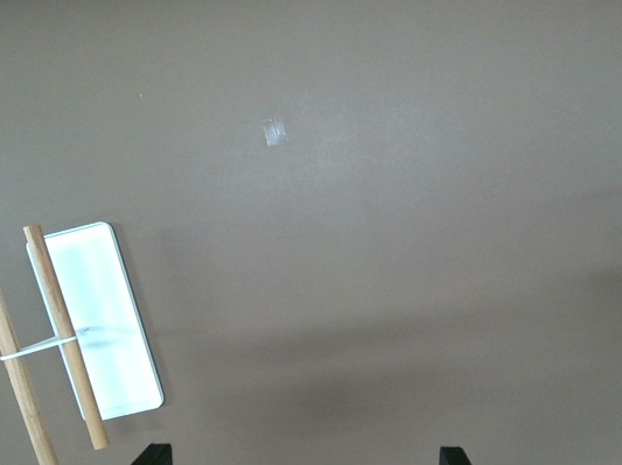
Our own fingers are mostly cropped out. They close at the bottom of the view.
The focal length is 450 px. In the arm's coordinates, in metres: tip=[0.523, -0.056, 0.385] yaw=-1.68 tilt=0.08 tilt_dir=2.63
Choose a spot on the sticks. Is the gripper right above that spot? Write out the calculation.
Sticks: pixel (5, 349)
Spot straight below the gripper: (337, 284)
Error right in the picture ≈ -0.320 m
Error up in the picture ≈ -0.035 m
Picture right, in the arm's axes = (cos(yaw), sin(yaw)) = (cos(-1.68), sin(-1.68)) = (-0.109, -0.994)
Picture up, in the arm's axes = (-sin(yaw), cos(yaw)) = (0.994, -0.109)
Move = error right × picture right + error up × picture up = -0.320 × (-0.109, -0.994) + (-0.035) × (0.994, -0.109) = (0.000, 0.322) m
Goal = tip + move = (0.523, -0.056) + (0.000, 0.322) = (0.523, 0.266) m
Distance to move = √(0.000² + 0.322²) = 0.322 m
Lined up (within 0.02 m)? 0.322 ≥ 0.02, so no
